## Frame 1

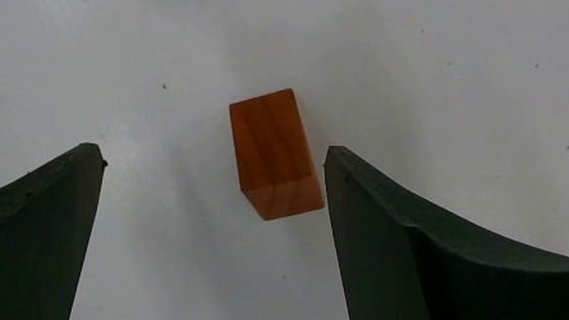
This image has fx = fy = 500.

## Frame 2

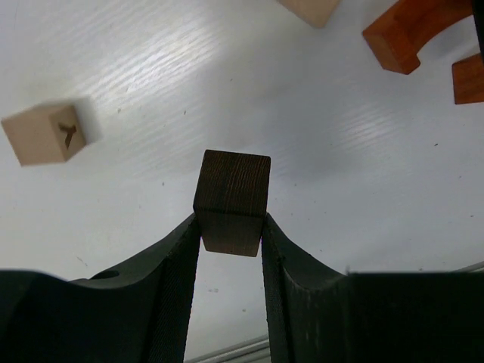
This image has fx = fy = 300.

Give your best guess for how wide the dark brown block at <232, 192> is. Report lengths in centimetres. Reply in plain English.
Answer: The dark brown block at <232, 192>: about 3.0cm.
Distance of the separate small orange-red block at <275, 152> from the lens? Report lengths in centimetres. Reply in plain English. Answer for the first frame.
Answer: The camera is 20.6cm from the separate small orange-red block at <275, 152>.
